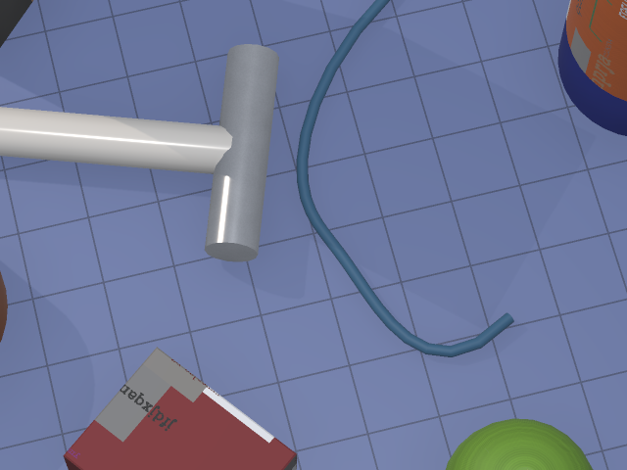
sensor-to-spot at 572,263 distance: 113.1 cm.
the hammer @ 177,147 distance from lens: 112.7 cm.
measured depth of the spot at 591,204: 114.3 cm.
